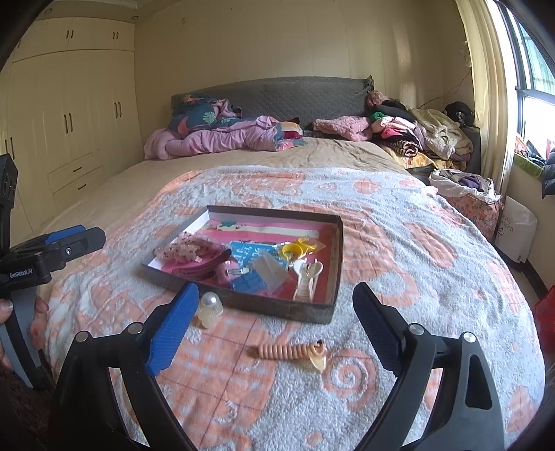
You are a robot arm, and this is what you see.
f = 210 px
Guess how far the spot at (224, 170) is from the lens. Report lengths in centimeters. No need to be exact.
81

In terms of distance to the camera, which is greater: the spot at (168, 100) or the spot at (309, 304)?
spot at (168, 100)

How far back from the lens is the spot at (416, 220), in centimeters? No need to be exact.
44

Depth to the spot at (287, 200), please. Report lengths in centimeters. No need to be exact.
56

